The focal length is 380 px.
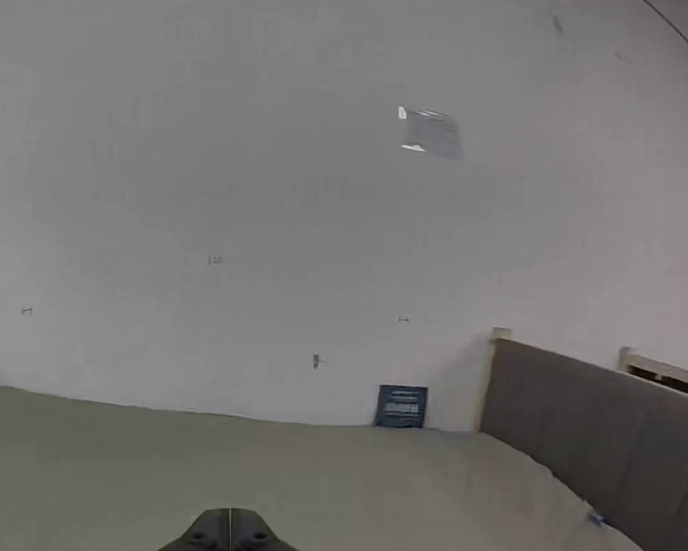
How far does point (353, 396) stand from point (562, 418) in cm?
63.6

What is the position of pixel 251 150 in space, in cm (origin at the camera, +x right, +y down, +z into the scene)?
(-27.0, -39.5, 114.4)

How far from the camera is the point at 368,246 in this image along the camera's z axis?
47.88 inches

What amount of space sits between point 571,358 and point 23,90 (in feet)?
6.303

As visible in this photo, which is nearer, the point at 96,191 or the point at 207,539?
the point at 207,539

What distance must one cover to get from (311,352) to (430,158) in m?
0.755

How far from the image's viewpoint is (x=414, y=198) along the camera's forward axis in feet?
4.130

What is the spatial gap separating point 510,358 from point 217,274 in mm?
932

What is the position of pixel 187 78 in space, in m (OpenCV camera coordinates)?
(-0.464, -0.673, 1.105)

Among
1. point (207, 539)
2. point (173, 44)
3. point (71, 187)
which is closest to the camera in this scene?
point (207, 539)

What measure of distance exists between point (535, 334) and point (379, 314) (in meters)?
0.638

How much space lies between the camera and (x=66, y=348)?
97.7 centimetres

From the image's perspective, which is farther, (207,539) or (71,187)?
(71,187)

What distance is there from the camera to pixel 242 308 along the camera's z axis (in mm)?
1117

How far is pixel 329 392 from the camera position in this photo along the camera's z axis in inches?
46.01

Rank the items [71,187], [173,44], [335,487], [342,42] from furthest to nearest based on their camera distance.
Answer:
[342,42] > [173,44] > [71,187] > [335,487]

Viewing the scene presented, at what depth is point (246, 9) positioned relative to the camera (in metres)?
1.155

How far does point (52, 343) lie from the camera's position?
3.171 ft

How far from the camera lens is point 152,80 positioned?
1078 mm

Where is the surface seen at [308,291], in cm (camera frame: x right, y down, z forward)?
(-10.8, 4.7, 116.6)

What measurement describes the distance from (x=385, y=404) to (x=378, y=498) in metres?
0.540

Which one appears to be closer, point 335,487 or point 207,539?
point 207,539

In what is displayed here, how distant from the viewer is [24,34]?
95.9 cm
